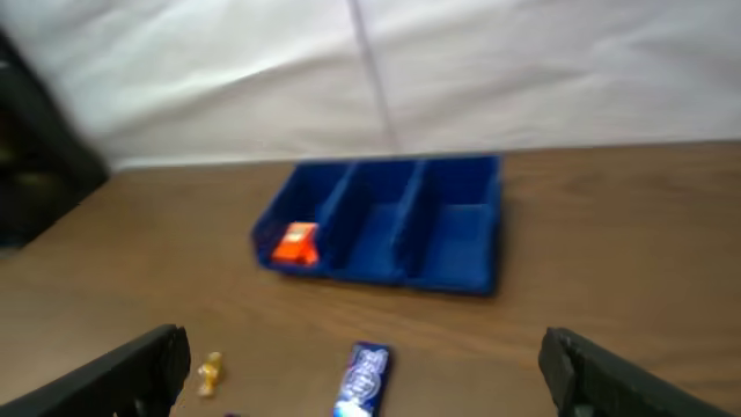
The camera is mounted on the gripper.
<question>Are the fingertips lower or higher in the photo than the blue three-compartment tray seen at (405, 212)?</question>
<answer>The fingertips are lower in the photo.</answer>
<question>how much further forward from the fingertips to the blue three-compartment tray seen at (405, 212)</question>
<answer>Around 307 millimetres forward.</answer>
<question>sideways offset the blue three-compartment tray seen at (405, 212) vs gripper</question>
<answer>That's 36 millimetres to the right.</answer>
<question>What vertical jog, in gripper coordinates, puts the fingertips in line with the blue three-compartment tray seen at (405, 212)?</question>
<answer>The gripper should go 131 millimetres down.</answer>
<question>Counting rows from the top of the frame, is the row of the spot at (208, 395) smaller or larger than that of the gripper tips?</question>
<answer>The row number is larger for the spot at (208, 395).</answer>
